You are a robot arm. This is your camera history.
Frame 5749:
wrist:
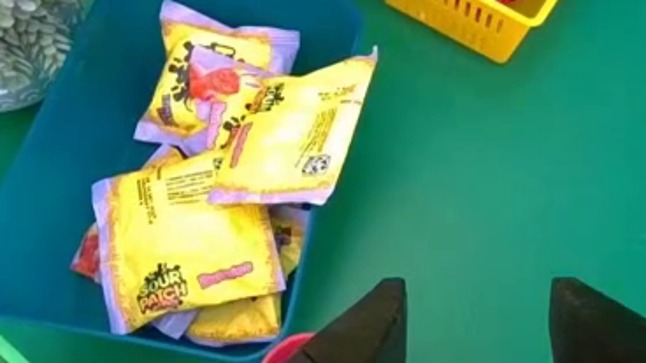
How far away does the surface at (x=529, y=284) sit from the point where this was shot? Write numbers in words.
twenty-nine centimetres
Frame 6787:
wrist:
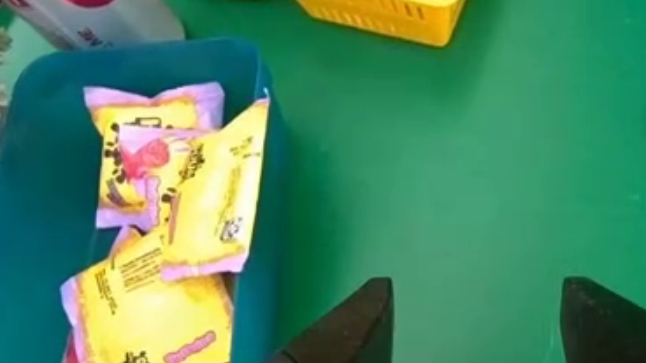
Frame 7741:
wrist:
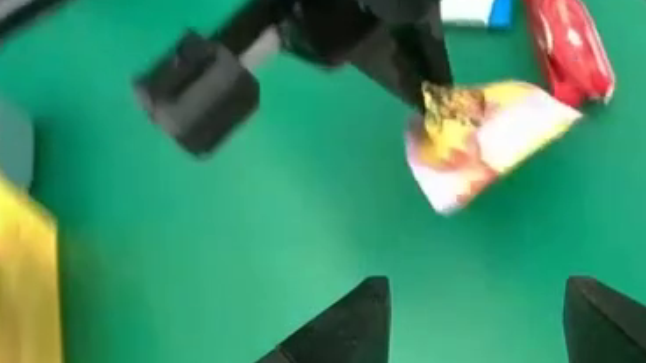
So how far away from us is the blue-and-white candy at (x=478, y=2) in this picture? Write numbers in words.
thirty centimetres
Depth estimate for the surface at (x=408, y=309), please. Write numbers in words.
twenty-five centimetres
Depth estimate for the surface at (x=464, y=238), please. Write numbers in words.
twenty-five centimetres
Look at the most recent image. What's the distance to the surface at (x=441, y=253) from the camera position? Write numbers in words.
twenty-five centimetres
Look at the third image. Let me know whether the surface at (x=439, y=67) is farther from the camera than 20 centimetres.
yes
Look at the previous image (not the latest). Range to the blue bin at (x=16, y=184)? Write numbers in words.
thirty centimetres
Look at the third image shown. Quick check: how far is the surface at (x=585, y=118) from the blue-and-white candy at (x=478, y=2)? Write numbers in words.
nine centimetres
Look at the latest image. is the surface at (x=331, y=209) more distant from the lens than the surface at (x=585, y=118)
yes
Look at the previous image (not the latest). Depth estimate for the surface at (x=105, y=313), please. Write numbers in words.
twenty-nine centimetres
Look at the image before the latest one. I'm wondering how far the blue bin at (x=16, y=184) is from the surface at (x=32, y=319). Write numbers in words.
seven centimetres
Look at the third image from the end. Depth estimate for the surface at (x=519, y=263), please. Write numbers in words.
thirty centimetres
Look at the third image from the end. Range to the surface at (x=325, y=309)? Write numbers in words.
twenty-nine centimetres
